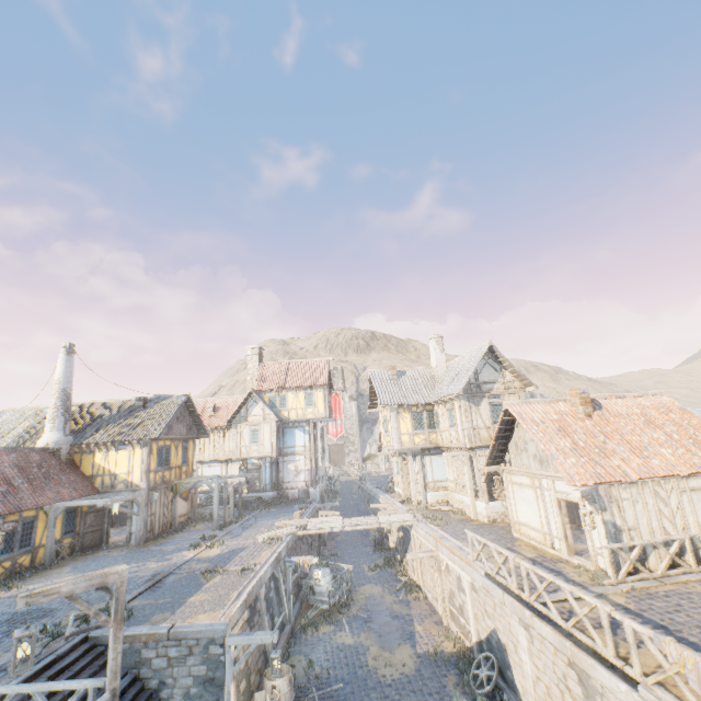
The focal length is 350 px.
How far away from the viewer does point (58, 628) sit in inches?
407

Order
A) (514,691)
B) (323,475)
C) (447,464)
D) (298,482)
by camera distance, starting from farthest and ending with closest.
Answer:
(323,475) → (298,482) → (447,464) → (514,691)

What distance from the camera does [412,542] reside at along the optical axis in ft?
66.6

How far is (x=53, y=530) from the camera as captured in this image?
17516 mm

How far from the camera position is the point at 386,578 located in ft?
68.6

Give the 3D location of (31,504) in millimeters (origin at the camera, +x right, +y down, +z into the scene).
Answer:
(-14974, 7217, 16438)

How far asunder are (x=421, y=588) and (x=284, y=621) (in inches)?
301

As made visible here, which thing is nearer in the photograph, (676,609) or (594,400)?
(676,609)

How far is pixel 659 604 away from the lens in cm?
959

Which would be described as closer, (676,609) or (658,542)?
(676,609)

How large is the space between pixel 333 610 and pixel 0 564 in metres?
15.0

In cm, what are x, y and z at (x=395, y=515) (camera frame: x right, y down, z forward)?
(275, 996, 2117)

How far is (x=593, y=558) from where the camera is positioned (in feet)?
39.1

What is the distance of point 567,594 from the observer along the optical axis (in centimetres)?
848

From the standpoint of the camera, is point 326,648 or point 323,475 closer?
point 326,648

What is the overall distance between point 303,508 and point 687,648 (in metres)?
22.5

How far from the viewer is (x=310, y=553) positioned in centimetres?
2331

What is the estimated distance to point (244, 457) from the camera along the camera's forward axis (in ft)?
102

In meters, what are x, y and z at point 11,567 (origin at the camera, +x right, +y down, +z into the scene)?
(-15.18, 9.74, 15.70)

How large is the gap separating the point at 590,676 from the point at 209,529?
21.1m

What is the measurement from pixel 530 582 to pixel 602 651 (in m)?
4.20

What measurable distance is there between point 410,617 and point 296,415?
1865 centimetres

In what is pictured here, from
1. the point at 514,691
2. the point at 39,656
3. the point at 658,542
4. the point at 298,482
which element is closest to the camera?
the point at 39,656
